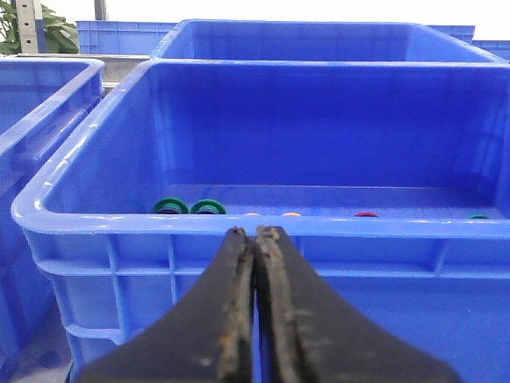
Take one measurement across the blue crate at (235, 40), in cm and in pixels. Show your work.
Physical size ≈ 42.7 cm
Opposite edges: (163, 39), (465, 43)
Size in pixels = sqrt((465 - 163)^2 + (43 - 39)^2) = 302 px
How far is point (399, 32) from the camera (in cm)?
78.3
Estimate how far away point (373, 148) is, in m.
0.525
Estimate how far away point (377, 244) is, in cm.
21.3
